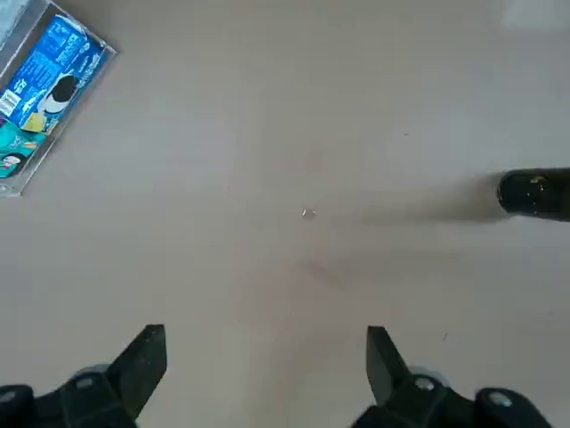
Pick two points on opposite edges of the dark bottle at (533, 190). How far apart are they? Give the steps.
Actual size ~ 7.9 cm
Edges: (533, 169), (533, 216)
Size in the image = 216 - 169 = 47 px
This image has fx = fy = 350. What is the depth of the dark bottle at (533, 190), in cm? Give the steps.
Distance from the camera = focal length * actual size / size in the image = 350 * 7.9 / 47 = 58.8 cm
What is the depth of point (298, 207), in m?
0.63
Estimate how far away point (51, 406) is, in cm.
9.7
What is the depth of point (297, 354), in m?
0.66
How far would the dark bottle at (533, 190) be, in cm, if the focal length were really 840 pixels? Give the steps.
Distance from the camera = focal length * actual size / size in the image = 840 * 7.9 / 47 = 141.2 cm
